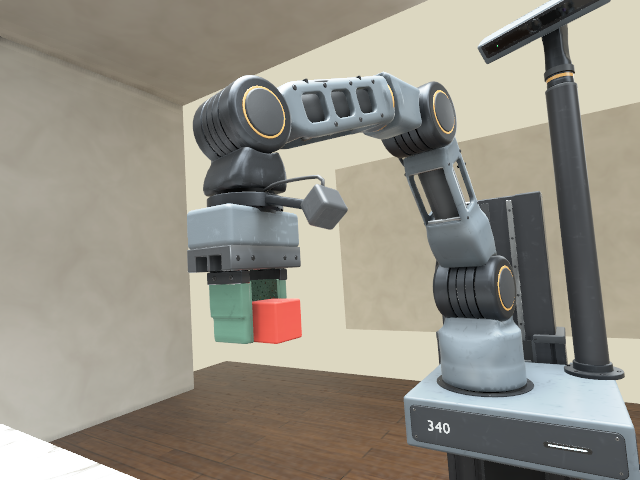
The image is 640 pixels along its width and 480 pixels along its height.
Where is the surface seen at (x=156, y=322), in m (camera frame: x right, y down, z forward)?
(-1.560, 0.787, 3.672)

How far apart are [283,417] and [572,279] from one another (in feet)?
9.123

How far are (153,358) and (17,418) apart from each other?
107.8cm

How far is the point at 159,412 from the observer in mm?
3324

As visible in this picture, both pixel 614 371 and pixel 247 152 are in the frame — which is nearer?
pixel 247 152

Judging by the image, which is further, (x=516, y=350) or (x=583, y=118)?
(x=583, y=118)

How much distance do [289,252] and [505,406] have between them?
1.412ft

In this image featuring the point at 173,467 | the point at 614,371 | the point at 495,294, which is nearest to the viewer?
the point at 495,294

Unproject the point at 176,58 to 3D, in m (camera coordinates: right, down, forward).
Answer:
(-1.217, -1.540, 3.263)

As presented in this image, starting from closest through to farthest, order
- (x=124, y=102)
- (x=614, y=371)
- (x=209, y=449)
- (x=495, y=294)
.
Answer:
(x=495, y=294), (x=614, y=371), (x=209, y=449), (x=124, y=102)

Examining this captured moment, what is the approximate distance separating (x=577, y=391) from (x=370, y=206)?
638.3cm

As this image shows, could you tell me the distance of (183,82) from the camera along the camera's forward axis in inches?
144.62

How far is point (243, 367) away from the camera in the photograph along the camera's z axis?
4.718 metres

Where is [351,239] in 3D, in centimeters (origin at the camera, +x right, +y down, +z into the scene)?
(58.2, -0.9, 710.4)

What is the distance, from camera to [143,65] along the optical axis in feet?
10.949

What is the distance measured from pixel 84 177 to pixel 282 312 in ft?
11.680

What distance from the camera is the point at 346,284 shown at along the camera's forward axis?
23.410ft

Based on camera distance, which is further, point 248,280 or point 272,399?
point 272,399

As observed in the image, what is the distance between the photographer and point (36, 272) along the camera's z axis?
9.453 ft

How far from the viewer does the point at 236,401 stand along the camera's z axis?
347.9cm

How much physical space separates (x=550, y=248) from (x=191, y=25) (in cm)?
519.6

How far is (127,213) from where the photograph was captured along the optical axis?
11.580 feet

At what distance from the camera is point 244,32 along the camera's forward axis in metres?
2.971
